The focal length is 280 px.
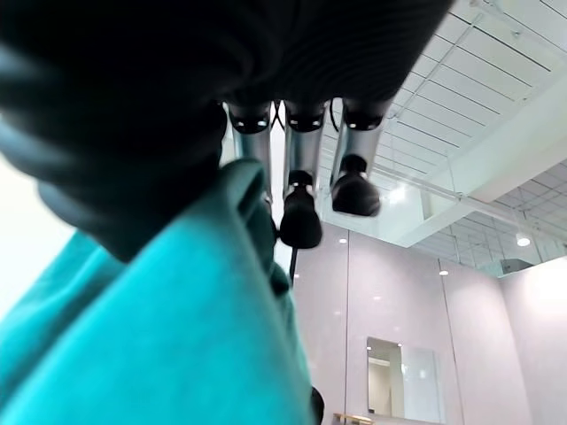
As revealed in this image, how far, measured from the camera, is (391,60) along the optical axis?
6.9 centimetres

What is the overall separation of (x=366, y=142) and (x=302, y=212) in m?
0.037

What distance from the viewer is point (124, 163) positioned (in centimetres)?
5.7

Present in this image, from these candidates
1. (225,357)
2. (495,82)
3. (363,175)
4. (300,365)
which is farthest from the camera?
(495,82)

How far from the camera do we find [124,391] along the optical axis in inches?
1.94

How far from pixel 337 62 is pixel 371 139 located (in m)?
0.048

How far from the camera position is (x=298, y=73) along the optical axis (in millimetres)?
72

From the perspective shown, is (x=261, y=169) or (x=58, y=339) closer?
(x=58, y=339)

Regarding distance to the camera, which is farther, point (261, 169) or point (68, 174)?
point (261, 169)

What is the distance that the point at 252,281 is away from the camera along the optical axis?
0.062m

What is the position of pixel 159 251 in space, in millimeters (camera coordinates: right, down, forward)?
(-24, 5, 61)

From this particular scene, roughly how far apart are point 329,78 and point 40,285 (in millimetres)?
95

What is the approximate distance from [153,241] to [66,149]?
2.5 cm

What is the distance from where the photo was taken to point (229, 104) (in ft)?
0.299

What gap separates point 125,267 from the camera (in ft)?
0.241

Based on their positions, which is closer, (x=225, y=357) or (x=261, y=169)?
(x=225, y=357)

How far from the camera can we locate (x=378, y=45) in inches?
2.56

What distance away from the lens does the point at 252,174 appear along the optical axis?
0.270 feet

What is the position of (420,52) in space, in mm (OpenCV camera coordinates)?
(38, -43, 70)

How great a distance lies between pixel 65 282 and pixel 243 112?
0.244ft

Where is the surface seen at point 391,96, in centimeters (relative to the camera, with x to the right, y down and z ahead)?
(3.6, -3.9, 8.5)

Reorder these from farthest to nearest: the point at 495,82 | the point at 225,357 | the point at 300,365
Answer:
1. the point at 495,82
2. the point at 300,365
3. the point at 225,357
